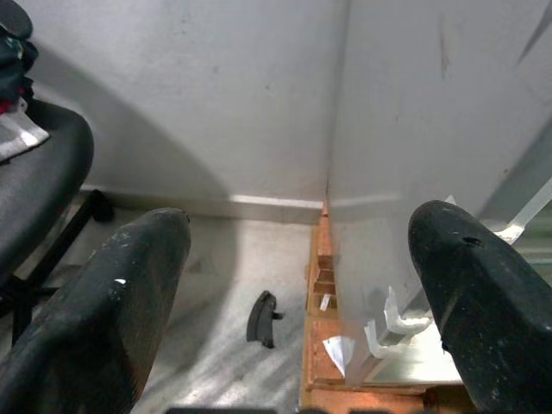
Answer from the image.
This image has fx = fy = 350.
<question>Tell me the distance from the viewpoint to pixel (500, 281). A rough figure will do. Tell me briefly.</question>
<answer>The distance between the lens and pixel (500, 281) is 6 cm.</answer>
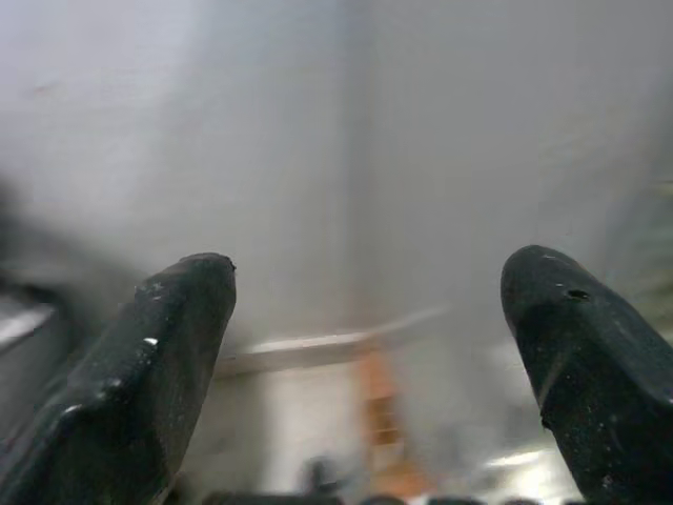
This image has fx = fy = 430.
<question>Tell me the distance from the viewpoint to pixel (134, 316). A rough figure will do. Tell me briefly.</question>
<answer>The distance between the lens and pixel (134, 316) is 7 cm.</answer>
